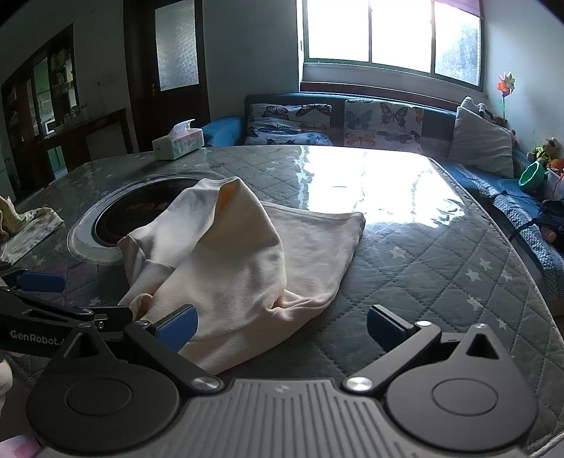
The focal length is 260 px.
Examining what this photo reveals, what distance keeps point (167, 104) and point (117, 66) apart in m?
0.747

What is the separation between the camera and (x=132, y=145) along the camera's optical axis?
230.4 cm

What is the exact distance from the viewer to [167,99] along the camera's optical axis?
7.138 ft

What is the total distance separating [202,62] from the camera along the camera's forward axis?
69.86 inches

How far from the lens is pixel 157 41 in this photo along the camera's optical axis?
6.111ft

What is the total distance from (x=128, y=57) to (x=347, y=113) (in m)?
2.180

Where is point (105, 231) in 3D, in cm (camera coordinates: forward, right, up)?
(36.1, -29.4, 2.1)

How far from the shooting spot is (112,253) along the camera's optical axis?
12.08 inches

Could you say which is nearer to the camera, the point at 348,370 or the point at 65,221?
the point at 348,370

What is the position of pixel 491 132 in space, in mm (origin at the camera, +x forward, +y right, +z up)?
(1435, 1656, 888)

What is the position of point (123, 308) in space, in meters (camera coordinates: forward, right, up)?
(0.161, -0.117, -0.047)

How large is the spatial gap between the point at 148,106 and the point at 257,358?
2.921 meters

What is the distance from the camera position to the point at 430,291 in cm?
23.6

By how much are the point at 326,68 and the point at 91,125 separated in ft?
7.882

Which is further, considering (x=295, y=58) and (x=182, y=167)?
(x=295, y=58)

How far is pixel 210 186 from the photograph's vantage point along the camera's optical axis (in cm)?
43.9

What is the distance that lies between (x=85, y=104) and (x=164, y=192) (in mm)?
2770

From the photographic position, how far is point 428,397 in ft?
0.147

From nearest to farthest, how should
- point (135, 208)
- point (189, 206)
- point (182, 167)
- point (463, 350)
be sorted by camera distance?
point (463, 350)
point (189, 206)
point (135, 208)
point (182, 167)

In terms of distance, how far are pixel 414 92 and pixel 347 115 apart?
3.768 ft

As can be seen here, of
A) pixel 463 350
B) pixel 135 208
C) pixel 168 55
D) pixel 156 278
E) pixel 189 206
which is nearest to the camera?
pixel 463 350

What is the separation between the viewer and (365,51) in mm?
2093

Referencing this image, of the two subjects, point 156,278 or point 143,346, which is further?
point 156,278
